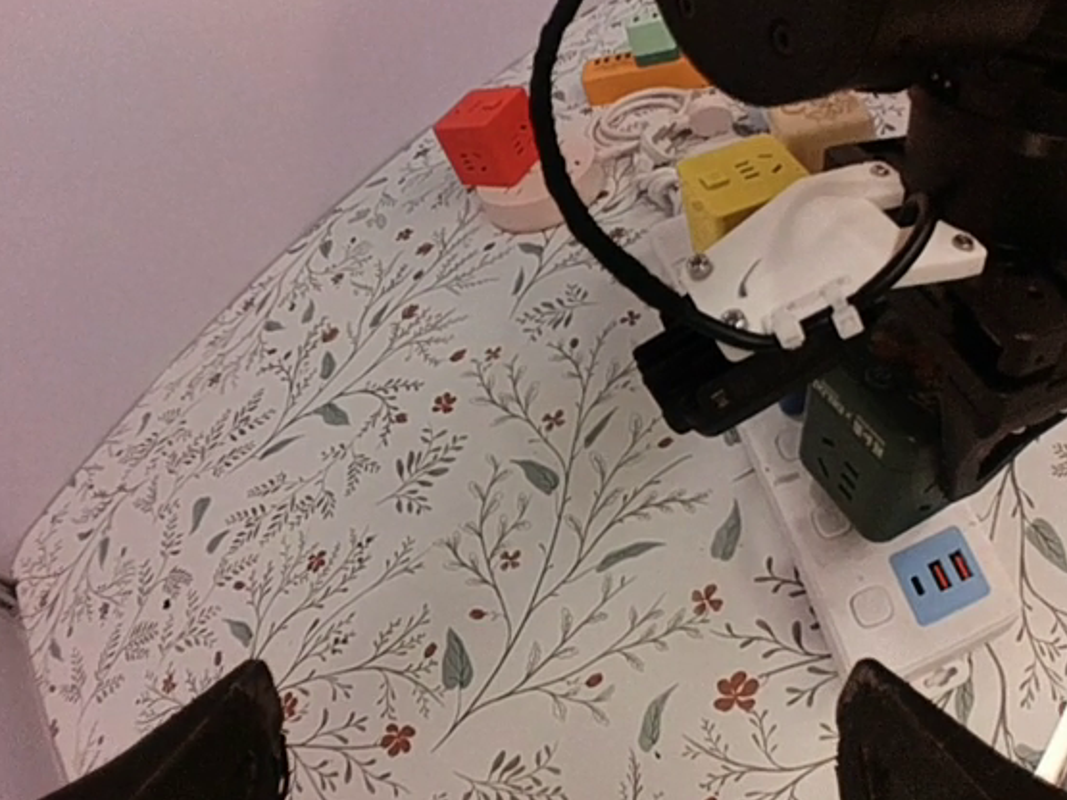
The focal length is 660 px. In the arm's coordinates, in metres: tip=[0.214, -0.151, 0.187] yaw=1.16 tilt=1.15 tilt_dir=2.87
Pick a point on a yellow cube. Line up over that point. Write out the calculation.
Yellow cube: pixel (727, 183)
Where the gripper would land: (693, 779)
Offset right in the picture ≈ 0.058 m
Offset up in the picture ≈ 0.260 m
Picture right, in the arm's axes = (cos(yaw), sin(yaw)) = (cos(1.16), sin(1.16)) = (0.399, 0.917)
Picture up, in the arm's axes = (-sin(yaw), cos(yaw)) = (-0.917, 0.399)
Move = offset right × picture right + offset up × picture up = 0.058 × (0.399, 0.917) + 0.260 × (-0.917, 0.399) = (-0.215, 0.157) m
Target = tip + move = (0.214, -0.151) + (-0.215, 0.157) = (-0.001, 0.006) m
Distance to move = √((-0.215)² + 0.157²) = 0.266 m
Lined up to begin with (within 0.02 m)? 0.266 ≥ 0.02, so no
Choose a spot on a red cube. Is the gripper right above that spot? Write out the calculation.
Red cube: pixel (483, 135)
Where the gripper would land: (693, 779)
Offset right in the picture ≈ -0.094 m
Offset up in the picture ≈ 0.406 m
Picture right, in the arm's axes = (cos(yaw), sin(yaw)) = (cos(1.16), sin(1.16)) = (0.399, 0.917)
Picture up, in the arm's axes = (-sin(yaw), cos(yaw)) = (-0.917, 0.399)
Move = offset right × picture right + offset up × picture up = -0.094 × (0.399, 0.917) + 0.406 × (-0.917, 0.399) = (-0.410, 0.076) m
Target = tip + move = (0.214, -0.151) + (-0.410, 0.076) = (-0.196, -0.075) m
Distance to move = √((-0.410)² + 0.076²) = 0.417 m
Lined up (within 0.02 m)? 0.417 ≥ 0.02, so no
